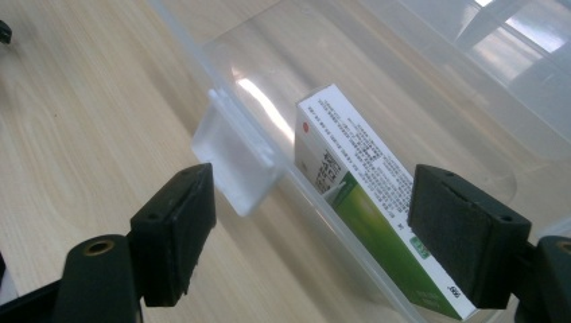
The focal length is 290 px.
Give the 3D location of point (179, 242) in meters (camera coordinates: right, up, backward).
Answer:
(-0.025, -0.020, -0.071)

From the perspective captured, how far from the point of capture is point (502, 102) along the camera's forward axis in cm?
28.4

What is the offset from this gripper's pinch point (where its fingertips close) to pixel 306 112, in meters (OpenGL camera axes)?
(0.004, 0.038, -0.060)

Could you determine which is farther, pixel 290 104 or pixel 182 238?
pixel 290 104

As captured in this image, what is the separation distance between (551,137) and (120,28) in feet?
1.481

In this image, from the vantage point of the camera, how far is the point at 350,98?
28.6cm

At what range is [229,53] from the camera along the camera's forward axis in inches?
12.05

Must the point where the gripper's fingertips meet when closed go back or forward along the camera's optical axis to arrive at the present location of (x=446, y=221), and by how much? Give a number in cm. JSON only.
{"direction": "back", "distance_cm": 3.0}

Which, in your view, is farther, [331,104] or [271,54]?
[271,54]

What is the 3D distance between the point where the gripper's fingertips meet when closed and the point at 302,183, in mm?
46

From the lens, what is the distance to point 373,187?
157 millimetres

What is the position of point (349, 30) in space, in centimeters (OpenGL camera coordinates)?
(7.0, 14.3, -31.4)

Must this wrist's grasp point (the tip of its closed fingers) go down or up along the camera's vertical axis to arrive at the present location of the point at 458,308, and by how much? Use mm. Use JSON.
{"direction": "down", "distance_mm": 60}

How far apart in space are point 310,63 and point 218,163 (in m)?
0.156

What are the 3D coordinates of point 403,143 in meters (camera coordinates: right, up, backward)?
(0.110, 0.018, -0.270)

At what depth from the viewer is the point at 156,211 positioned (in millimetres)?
69

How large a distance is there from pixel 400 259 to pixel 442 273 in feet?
0.073

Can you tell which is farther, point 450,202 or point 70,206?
point 70,206

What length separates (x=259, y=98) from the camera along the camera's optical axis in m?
0.287

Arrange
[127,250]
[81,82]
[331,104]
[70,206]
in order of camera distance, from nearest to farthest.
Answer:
[127,250] → [331,104] → [70,206] → [81,82]

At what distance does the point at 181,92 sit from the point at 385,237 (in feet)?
0.771

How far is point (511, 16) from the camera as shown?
1.034 feet

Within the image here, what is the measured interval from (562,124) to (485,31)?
0.394 feet

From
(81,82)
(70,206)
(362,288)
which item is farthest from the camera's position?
(81,82)

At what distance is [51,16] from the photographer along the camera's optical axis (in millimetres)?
327

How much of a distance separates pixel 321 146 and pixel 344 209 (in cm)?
4.7

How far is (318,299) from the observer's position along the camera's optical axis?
229 millimetres
